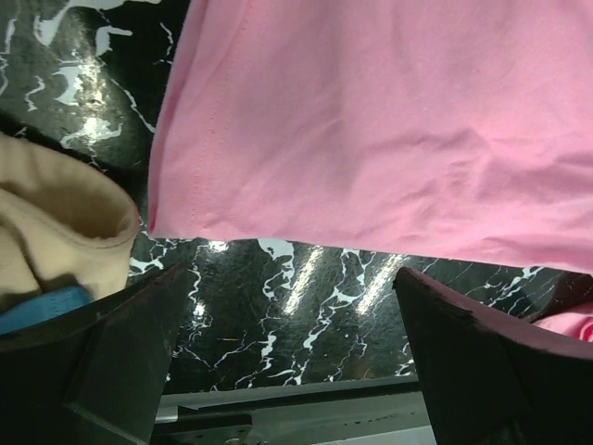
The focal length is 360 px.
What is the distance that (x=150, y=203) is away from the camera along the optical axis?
0.500 ft

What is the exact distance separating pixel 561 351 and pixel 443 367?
0.044 m

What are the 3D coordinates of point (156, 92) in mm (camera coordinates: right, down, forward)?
(-52, -49, 132)

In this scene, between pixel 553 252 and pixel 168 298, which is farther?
pixel 553 252

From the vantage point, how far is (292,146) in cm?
15.9

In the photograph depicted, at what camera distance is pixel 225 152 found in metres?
0.152

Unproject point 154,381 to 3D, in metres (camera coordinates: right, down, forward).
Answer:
(-0.046, 0.050, 0.114)

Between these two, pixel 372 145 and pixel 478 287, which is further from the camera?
pixel 478 287

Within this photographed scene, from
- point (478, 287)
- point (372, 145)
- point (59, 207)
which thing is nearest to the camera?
point (59, 207)

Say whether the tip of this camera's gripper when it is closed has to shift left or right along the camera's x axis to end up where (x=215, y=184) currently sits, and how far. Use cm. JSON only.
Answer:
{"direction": "left", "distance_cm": 3.4}

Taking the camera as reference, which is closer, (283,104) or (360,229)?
(283,104)

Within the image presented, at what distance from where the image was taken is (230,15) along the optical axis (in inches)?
4.59

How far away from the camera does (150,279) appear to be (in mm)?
122

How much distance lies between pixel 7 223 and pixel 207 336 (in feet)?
0.461

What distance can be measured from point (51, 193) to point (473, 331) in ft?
0.507

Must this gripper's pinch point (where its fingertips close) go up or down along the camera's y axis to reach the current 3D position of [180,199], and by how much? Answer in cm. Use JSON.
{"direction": "up", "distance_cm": 3.0}

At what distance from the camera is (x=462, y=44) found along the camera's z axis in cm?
14.4

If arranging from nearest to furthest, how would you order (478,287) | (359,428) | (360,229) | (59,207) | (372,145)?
(59,207) → (372,145) → (360,229) → (478,287) → (359,428)

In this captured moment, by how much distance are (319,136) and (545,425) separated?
126mm

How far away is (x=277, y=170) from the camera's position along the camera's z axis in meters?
0.165

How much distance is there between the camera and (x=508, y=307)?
12.89 inches

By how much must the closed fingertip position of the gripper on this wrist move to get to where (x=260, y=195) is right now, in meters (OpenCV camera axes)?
(-0.016, -0.034, 0.022)

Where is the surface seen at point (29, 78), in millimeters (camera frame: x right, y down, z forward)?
(-90, -49, 120)

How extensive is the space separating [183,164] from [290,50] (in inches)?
2.39

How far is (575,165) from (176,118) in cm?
22.1

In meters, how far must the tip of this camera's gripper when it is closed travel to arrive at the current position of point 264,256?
0.059

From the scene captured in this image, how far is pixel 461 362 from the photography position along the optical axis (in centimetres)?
9.5
